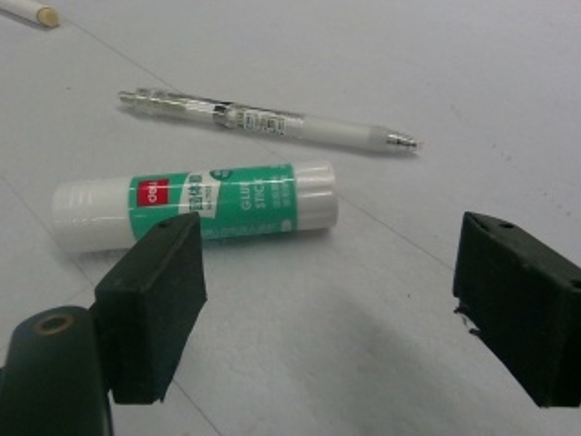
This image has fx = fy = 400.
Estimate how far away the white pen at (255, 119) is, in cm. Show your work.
Real size ≈ 14.8 cm
Endpoints: (118, 96), (417, 146)
Size in the image = √((417 - 118)² + (146 - 96)²) = 303 px
Depth = focal length · real size / size in the image = 400 · 14.8 / 303 = 19.5 cm
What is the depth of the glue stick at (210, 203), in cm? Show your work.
Real size ≈ 9.6 cm
Endpoints: (53, 219), (334, 192)
Size in the image = √((334 - 53)² + (219 - 192)²) = 282 px
Depth = focal length · real size / size in the image = 400 · 9.6 / 282 = 13.6 cm
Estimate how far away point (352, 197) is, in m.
0.166
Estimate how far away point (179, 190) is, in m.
0.134
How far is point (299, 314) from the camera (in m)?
0.133
